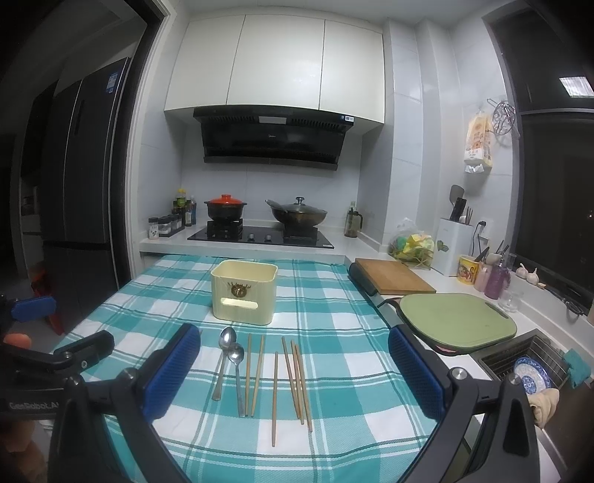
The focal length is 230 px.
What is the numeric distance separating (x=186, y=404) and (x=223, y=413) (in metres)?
0.066

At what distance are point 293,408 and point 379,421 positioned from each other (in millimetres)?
150

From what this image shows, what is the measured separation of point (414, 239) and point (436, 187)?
31.2 centimetres

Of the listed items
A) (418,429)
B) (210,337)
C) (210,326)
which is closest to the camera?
(418,429)

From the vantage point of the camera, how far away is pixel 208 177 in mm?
1427

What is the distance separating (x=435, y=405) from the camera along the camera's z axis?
2.39 inches

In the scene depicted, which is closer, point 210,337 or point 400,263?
point 210,337

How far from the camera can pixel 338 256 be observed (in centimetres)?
103.6

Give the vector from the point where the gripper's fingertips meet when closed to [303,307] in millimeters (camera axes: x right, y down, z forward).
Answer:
(29, 112, 534)

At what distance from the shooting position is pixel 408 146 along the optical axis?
97.9 cm

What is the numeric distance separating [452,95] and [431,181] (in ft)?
1.689

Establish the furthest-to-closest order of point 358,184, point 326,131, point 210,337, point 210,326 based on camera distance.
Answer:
point 358,184 → point 326,131 → point 210,326 → point 210,337

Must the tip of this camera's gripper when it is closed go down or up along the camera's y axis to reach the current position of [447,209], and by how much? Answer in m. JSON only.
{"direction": "up", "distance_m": 0.270}

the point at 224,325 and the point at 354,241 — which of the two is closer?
the point at 224,325

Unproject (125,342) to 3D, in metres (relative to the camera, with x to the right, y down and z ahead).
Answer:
(-0.389, 0.196, 0.395)

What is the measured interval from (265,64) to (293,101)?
0.965 ft

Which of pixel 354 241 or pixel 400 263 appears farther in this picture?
pixel 354 241

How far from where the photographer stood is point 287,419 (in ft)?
0.979

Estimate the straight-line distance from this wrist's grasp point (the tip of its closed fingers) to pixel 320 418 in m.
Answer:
0.289

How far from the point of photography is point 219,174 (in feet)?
4.691

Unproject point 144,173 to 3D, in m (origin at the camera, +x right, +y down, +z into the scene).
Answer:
(-0.748, -0.421, 0.915)

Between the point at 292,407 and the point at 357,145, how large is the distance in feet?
5.187

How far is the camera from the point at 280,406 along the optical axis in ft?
1.066

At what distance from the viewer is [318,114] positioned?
103.0 cm

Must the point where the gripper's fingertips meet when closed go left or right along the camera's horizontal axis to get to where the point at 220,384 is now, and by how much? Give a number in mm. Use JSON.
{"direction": "left", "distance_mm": 134}

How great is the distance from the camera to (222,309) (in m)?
0.553

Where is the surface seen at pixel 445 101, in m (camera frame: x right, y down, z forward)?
(0.760, -0.778, 0.744)
